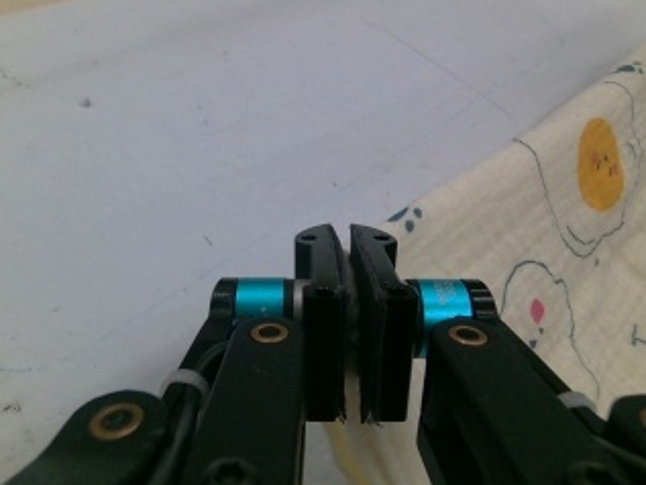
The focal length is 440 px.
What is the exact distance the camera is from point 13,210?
16.7 cm

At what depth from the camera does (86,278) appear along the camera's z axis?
157mm

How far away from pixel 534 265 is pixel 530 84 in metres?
0.163

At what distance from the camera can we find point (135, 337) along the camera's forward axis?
148 mm

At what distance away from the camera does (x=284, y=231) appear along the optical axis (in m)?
0.186

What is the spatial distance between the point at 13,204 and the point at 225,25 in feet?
0.551

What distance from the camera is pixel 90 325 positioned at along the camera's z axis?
0.147 meters

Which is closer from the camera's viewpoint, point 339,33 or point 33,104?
point 33,104

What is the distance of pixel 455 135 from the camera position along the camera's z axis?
0.245m

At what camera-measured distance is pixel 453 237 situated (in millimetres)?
157

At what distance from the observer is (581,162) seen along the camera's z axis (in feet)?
0.658

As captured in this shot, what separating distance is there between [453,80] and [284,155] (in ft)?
0.434

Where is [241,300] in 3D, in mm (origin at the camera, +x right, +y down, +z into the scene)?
(-15, 11, 82)

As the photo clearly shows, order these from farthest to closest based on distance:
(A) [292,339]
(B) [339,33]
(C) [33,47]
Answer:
(B) [339,33], (C) [33,47], (A) [292,339]

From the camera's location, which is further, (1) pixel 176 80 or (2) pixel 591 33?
(2) pixel 591 33

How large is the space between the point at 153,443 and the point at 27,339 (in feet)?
0.392

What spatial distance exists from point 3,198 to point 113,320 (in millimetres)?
74

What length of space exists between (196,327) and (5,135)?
129mm

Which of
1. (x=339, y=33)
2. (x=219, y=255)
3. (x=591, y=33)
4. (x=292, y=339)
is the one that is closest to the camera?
(x=292, y=339)

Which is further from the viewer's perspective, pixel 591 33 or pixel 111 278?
pixel 591 33

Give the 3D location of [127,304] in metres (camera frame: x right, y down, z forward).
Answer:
(-0.070, 0.022, 0.154)

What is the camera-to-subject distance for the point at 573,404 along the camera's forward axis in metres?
0.061

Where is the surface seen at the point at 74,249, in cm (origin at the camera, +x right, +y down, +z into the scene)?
(-9.5, 0.3, 16.3)
